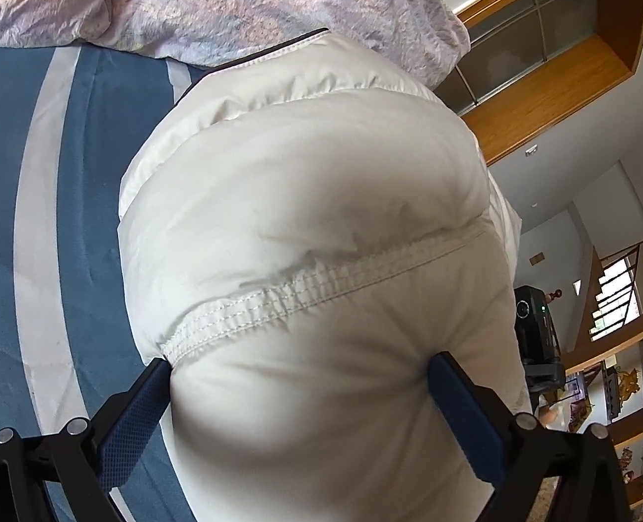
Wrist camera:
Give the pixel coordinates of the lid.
I can't find the lid in this picture.

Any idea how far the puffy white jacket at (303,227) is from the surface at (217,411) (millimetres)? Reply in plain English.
My estimate is 63 mm.

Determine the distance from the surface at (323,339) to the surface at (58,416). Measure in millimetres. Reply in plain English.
Roughly 129 mm in a straight line.

